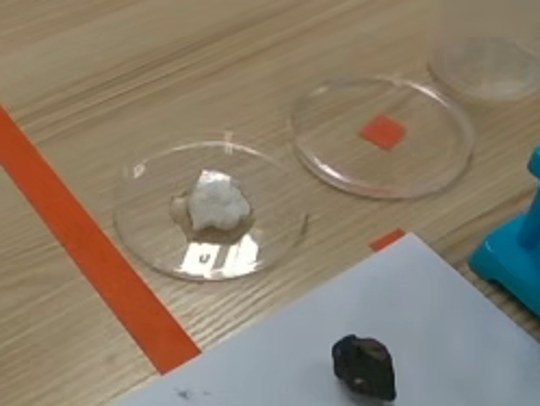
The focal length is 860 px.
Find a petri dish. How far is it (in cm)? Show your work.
Position in the image: (378, 135)
Edge pixels: (293, 137), (471, 137)
Size in the image = 471 - 293 = 178 px
Physical size ≈ 9.2 cm
Depth = focal length · physical size / size in the image = 860 · 9.2 / 178 = 44.4 cm
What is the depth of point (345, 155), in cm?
43.3
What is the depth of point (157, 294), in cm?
37.3
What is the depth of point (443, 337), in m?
0.354
